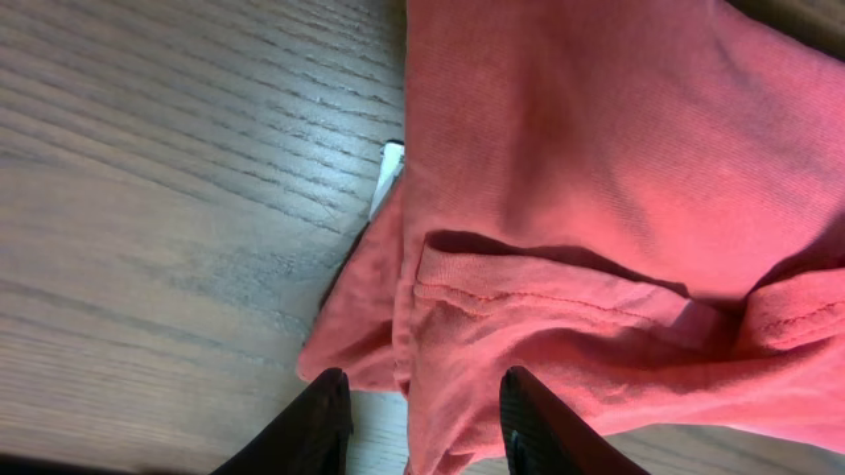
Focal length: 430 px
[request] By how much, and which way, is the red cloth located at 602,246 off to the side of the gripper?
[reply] 6.1 cm to the right
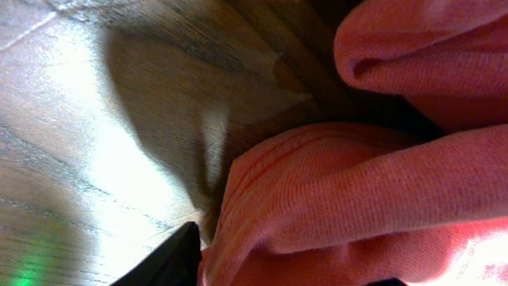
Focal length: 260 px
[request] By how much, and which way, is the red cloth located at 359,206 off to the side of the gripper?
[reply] 2.3 cm to the right
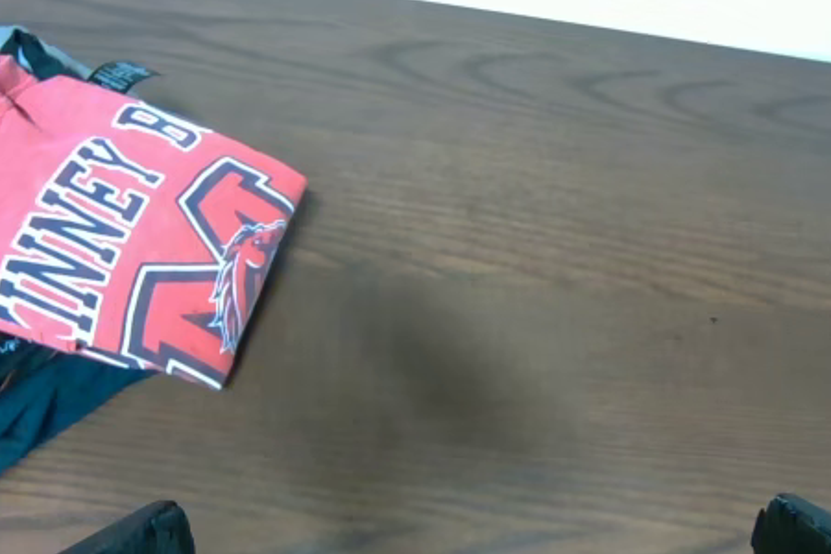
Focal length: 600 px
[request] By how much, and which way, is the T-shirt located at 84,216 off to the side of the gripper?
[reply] 21.4 cm to the left
